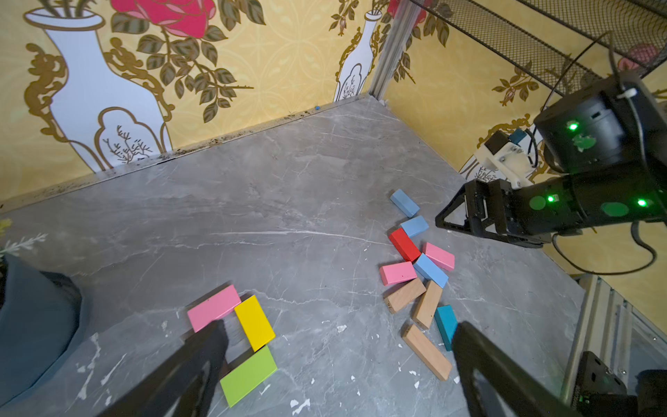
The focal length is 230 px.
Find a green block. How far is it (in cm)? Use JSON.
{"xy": [248, 375], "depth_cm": 28.0}
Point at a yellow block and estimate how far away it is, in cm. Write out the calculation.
Position in the image: (254, 322)
Endpoints: (243, 301), (265, 344)
Size in the image = √((265 − 243)² + (344 − 301)²) = 48 px
Actual size ≈ 6.1 cm
Depth = focal length × actual size ÷ size in the image = 230 × 6.1 ÷ 48 = 29.2 cm
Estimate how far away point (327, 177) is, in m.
0.503
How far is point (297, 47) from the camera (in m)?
0.494
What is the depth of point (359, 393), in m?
0.309
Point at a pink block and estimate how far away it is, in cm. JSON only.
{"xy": [214, 308], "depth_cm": 30.8}
